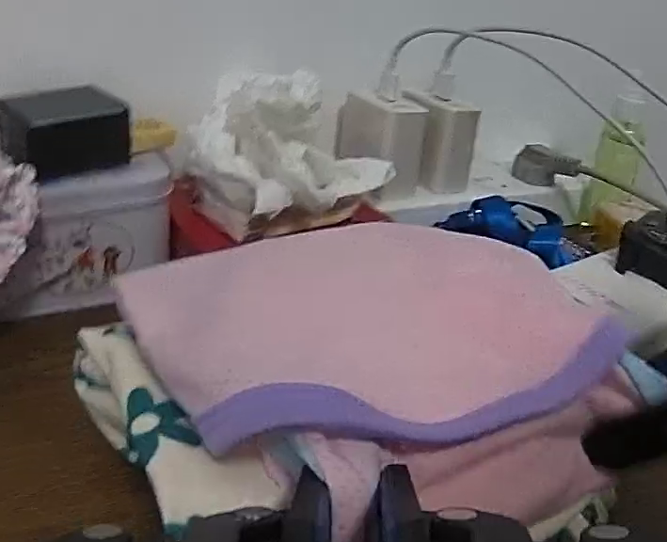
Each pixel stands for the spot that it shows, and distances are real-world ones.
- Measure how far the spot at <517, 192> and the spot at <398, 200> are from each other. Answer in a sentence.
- Going straight from the spot at <517, 192> to the spot at <398, 200> covers 77 millimeters.
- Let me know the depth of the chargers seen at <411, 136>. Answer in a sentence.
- The chargers seen at <411, 136> are at a depth of 393 millimeters.
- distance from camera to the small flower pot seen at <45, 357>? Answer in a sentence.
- I can't tell, because I don't see any small flower pot.
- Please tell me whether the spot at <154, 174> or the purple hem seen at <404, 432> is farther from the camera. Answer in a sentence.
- Comparing the purple hem seen at <404, 432> and the spot at <154, 174>, the more distant object is the spot at <154, 174>.
